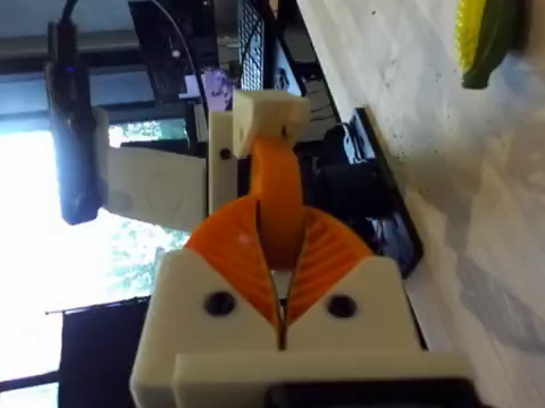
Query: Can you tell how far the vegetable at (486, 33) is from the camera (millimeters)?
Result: ~245 mm
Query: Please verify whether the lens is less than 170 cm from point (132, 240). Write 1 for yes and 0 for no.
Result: 0
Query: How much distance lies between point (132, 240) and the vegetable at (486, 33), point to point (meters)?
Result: ~2.845 m
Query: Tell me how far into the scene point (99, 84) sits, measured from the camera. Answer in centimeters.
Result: ~333.5 cm
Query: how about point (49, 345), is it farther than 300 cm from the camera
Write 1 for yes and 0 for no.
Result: 0
